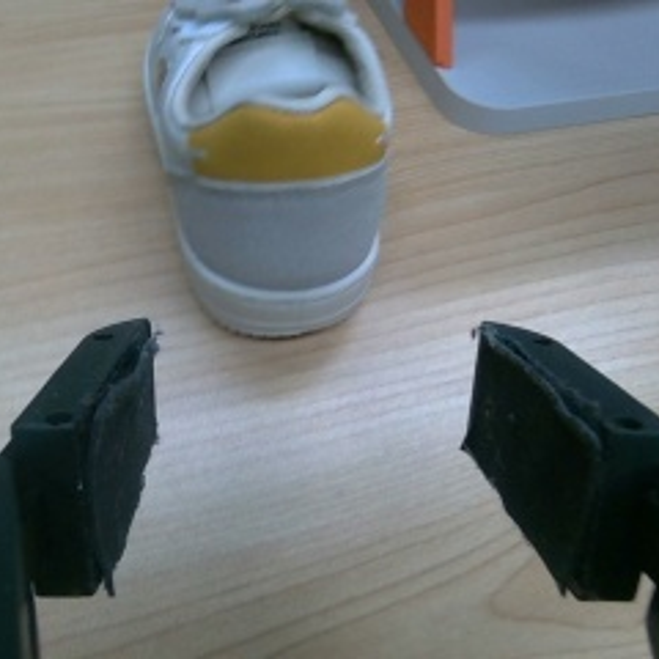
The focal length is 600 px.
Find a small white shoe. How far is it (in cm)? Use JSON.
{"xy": [267, 100], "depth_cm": 13.1}
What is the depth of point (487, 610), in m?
0.142
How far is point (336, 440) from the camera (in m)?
0.166
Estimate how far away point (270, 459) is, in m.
0.162
